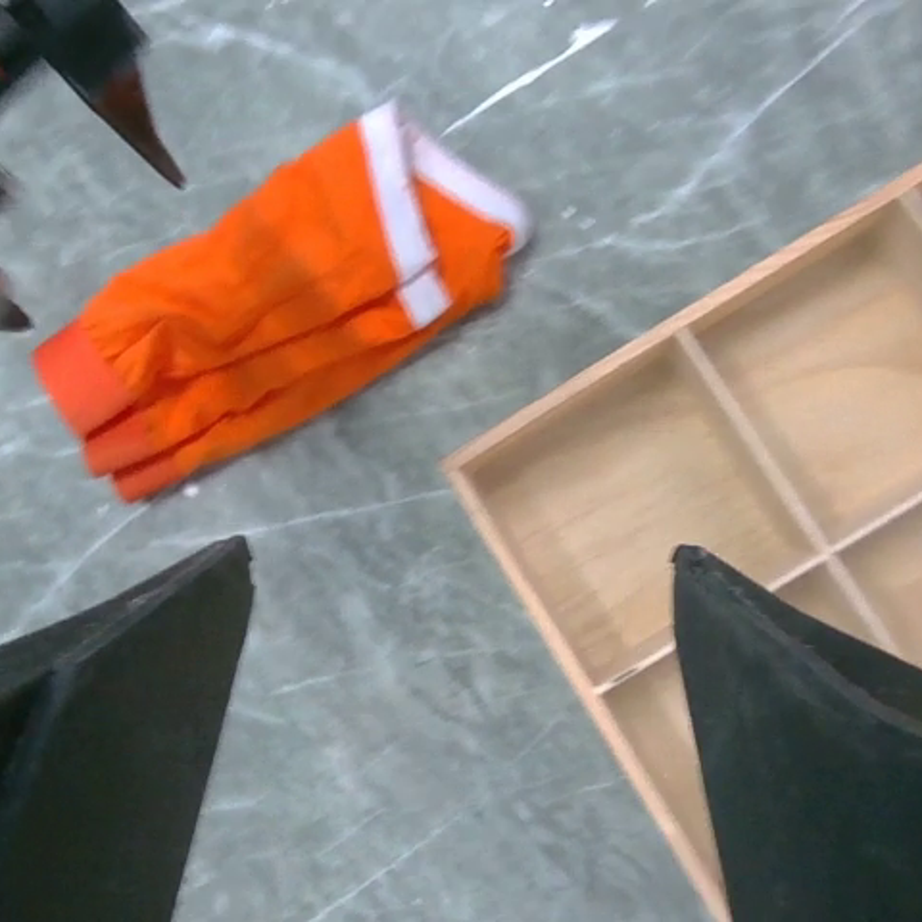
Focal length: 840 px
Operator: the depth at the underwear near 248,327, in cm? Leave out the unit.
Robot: 38.6
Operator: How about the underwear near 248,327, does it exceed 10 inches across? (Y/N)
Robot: N
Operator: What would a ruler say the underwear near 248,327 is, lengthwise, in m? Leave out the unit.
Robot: 0.224
